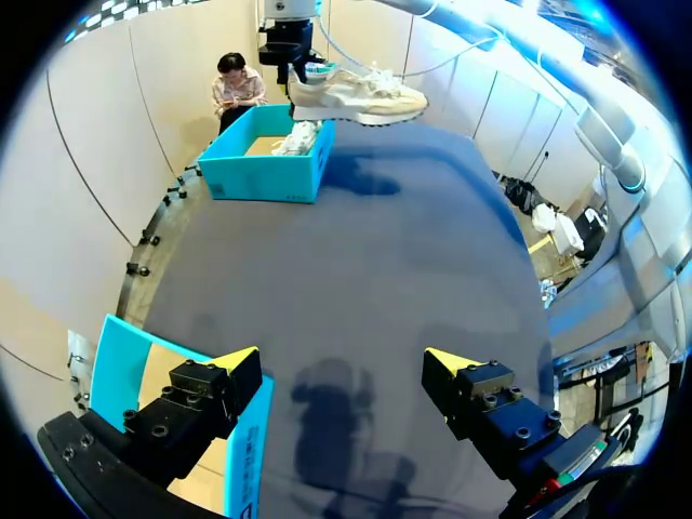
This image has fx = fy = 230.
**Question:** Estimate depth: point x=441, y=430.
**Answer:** Somewhere near 0.298 meters.

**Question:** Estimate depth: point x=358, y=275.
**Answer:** Somewhere near 0.456 meters.

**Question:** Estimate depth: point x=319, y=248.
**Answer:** Somewhere near 0.486 meters.

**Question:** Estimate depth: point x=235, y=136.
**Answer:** Somewhere near 0.577 meters.

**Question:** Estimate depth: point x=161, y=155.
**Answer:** Somewhere near 1.368 meters.

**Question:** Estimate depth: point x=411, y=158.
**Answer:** Somewhere near 0.706 meters.

